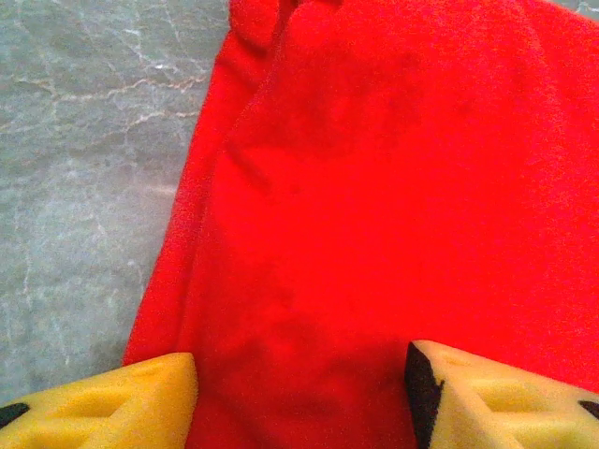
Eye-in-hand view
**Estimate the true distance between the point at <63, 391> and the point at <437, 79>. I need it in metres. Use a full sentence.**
Going straight from the point at <63, 391> to the point at <437, 79> covers 0.125 metres.

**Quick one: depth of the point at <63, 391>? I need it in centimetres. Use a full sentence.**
The point at <63, 391> lies at roughly 7.0 centimetres from the camera.

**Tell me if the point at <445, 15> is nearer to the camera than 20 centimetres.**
Yes

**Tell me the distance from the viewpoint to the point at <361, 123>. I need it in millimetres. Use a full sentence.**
The point at <361, 123> has a depth from the camera of 109 millimetres.

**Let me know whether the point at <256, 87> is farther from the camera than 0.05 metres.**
Yes

